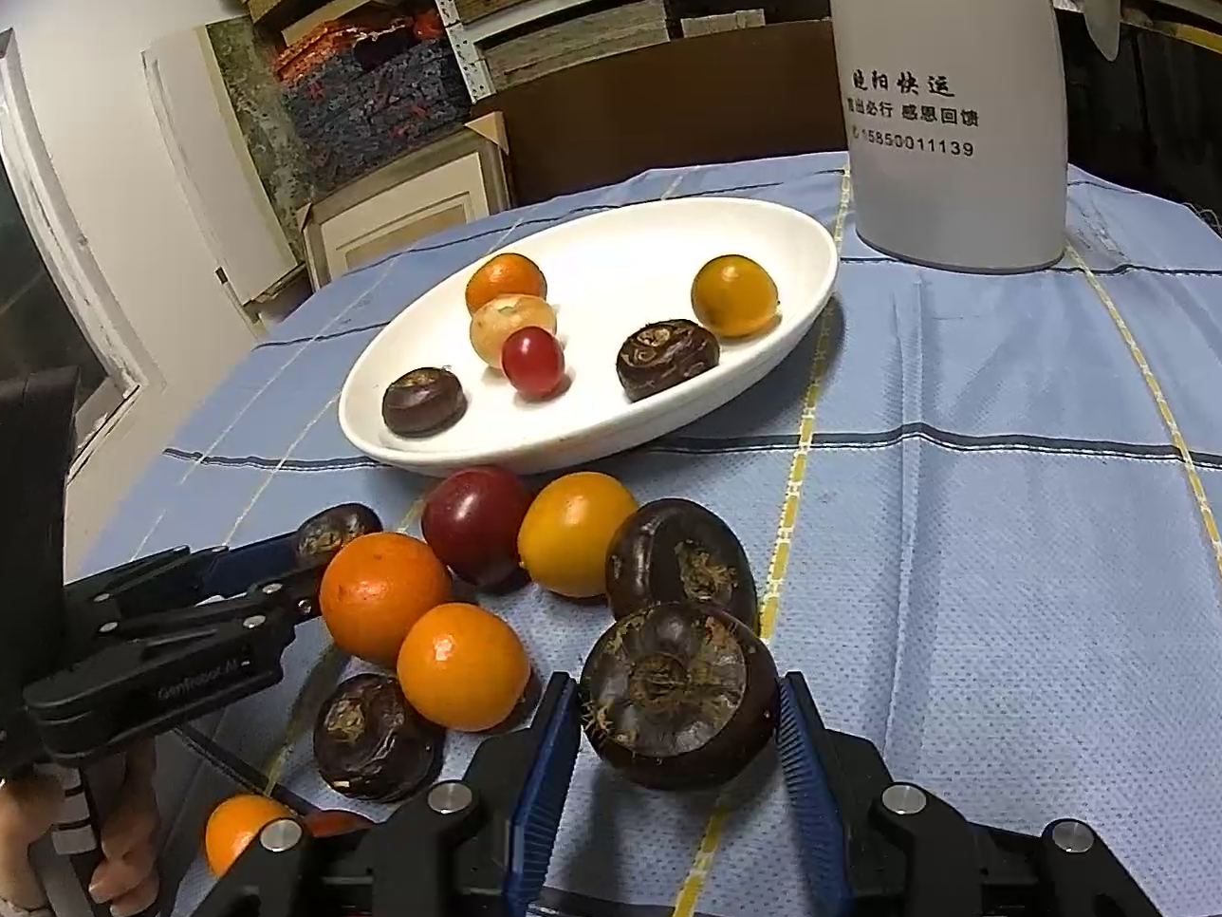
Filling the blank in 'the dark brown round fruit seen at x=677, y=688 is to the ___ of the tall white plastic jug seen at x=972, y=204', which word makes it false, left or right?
right
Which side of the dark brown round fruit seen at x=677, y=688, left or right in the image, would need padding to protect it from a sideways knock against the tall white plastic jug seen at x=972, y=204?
right
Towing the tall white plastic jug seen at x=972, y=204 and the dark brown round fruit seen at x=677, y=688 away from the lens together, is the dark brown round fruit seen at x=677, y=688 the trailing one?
yes
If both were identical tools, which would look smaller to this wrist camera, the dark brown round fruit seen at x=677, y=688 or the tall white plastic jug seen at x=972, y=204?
the tall white plastic jug
